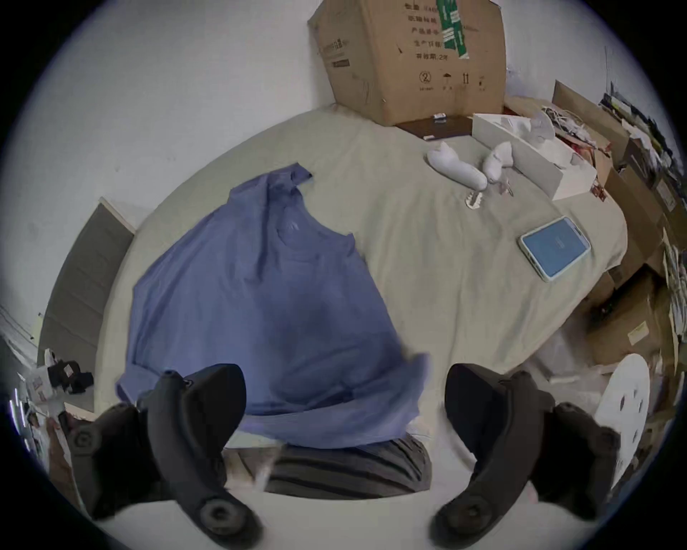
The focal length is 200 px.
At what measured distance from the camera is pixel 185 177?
83.5 cm

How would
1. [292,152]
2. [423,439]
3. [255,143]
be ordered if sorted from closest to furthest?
[423,439], [292,152], [255,143]

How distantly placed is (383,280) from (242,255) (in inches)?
9.48

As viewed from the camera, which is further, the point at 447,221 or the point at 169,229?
the point at 169,229

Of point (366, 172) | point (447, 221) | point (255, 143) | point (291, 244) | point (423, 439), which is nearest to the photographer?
point (423, 439)

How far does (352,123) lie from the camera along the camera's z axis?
542mm

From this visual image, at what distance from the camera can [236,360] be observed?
23.2cm

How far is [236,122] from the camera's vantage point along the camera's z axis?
2.432 feet

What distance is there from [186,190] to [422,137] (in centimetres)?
97.3

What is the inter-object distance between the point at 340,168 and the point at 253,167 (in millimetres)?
326

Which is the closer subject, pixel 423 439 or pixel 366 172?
pixel 423 439

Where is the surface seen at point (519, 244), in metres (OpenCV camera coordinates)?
(0.245, -0.043, 0.211)

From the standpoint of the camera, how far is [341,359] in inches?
8.03

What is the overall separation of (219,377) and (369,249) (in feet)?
0.76

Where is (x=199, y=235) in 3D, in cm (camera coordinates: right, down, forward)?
(-34.9, -9.8, 40.8)

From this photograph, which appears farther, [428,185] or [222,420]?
[428,185]

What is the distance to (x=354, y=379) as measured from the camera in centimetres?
18.9

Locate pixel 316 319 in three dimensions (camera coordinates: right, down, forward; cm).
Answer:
(-3.2, 5.2, 23.5)

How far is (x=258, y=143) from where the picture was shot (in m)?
0.69

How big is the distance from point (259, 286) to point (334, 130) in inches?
21.29

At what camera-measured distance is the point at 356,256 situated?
26.5 centimetres

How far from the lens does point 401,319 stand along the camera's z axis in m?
0.21

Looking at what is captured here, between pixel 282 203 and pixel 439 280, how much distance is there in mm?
310
